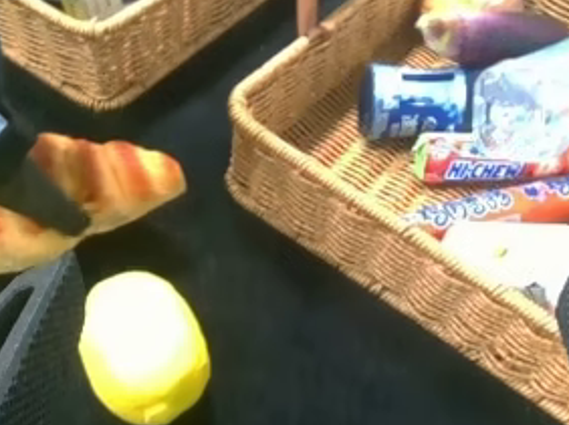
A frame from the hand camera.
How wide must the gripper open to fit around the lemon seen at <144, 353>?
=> 2.3in
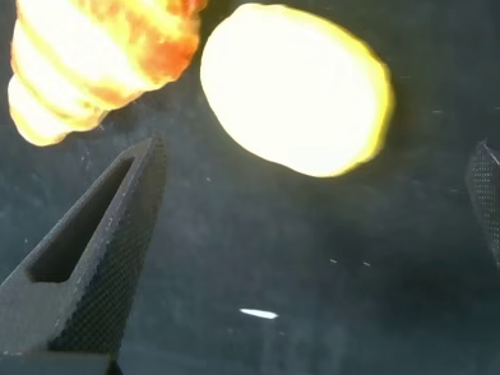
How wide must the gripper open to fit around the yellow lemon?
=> 3.0in
